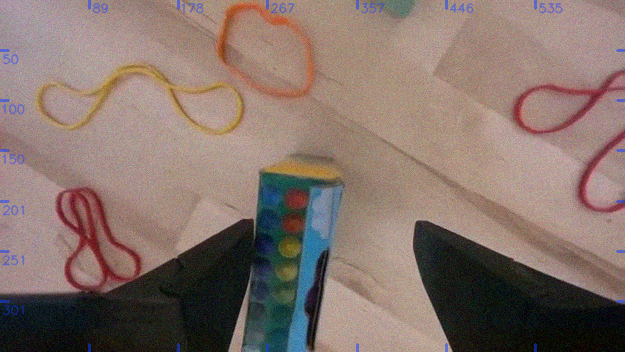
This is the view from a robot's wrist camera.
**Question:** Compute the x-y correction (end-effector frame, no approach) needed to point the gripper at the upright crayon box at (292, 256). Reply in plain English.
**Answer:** Relative to where the gripper currently aims, the upright crayon box at (292, 256) lies 0.016m left and 0.007m down.

